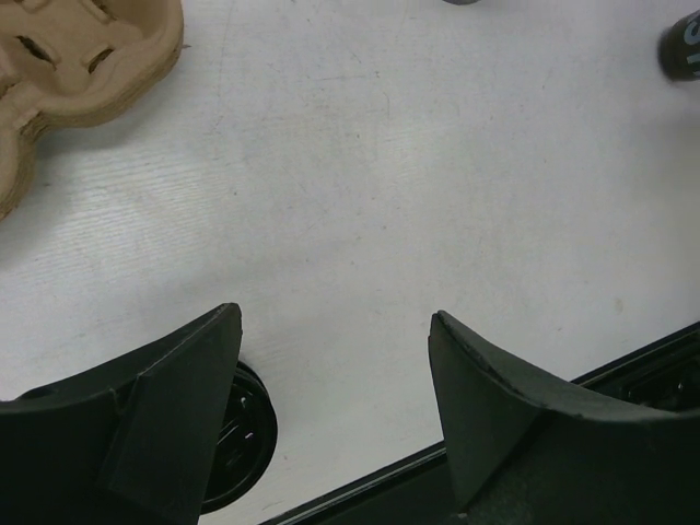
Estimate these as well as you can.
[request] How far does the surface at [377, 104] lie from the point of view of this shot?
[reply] 342 millimeters.
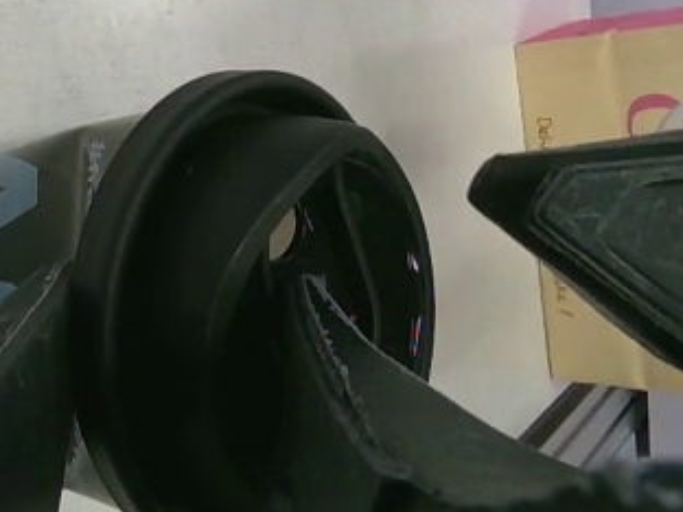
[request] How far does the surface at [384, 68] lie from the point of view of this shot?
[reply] 382 millimeters.
